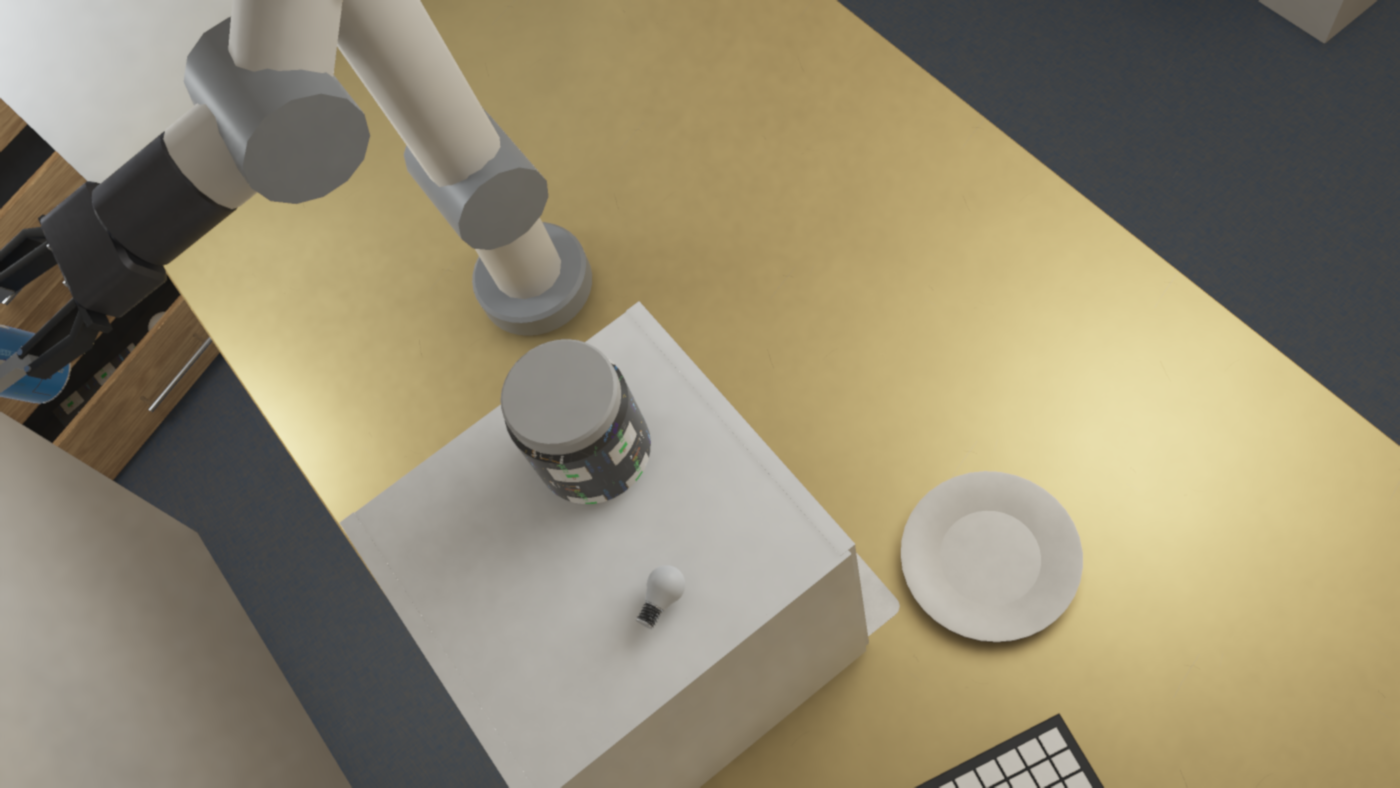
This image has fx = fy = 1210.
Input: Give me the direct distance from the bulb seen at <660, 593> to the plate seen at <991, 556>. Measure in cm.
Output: about 38.8cm
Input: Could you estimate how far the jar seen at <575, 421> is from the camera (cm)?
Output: about 76.4cm
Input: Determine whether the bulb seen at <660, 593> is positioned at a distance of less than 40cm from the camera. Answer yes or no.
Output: no
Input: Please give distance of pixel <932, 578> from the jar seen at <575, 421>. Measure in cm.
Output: about 42.5cm
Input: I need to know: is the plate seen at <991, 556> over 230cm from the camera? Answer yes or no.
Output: no
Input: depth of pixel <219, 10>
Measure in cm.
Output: about 134.4cm
